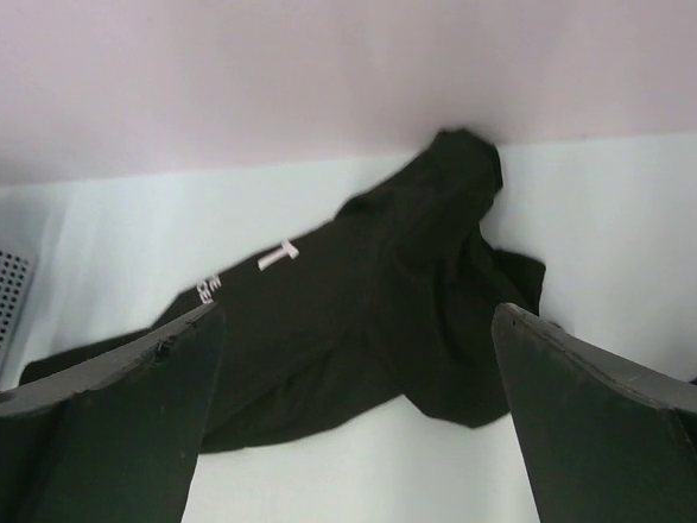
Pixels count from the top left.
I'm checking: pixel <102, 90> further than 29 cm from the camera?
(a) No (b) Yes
b
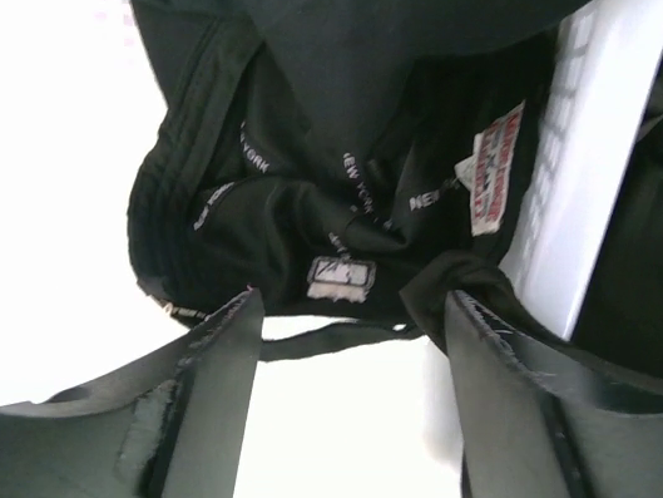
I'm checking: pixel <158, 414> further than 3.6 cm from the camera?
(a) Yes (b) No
a
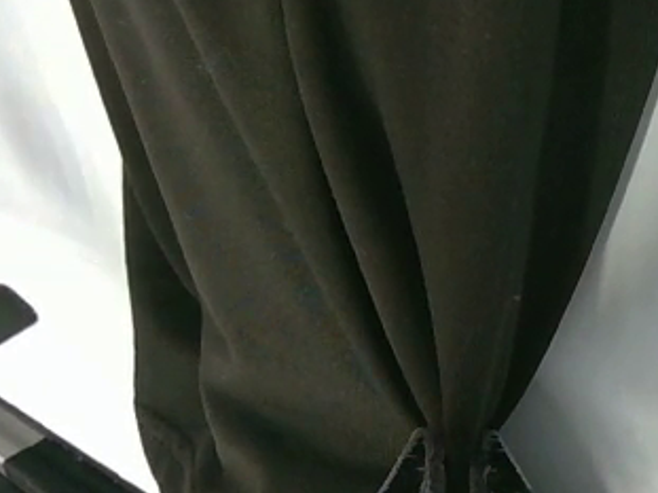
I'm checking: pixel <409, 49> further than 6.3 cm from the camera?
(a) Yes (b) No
a
